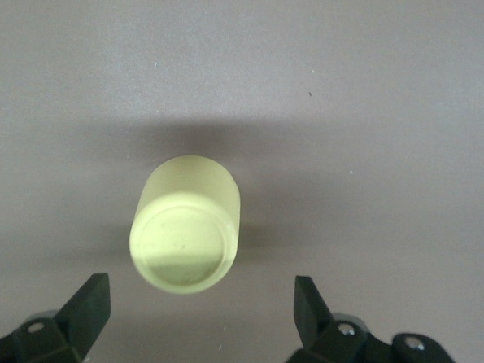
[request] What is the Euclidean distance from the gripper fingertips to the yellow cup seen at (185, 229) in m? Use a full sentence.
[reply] The Euclidean distance from the gripper fingertips to the yellow cup seen at (185, 229) is 0.031 m.
